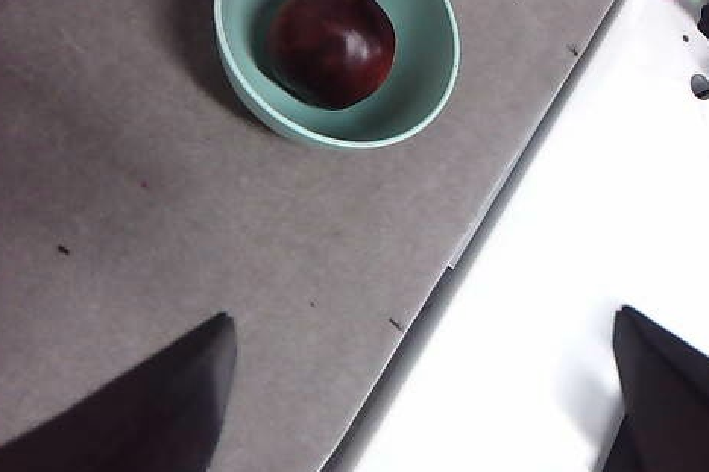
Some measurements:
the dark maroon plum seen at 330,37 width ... 5.9 centimetres.
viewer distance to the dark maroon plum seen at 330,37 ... 31.4 centimetres.
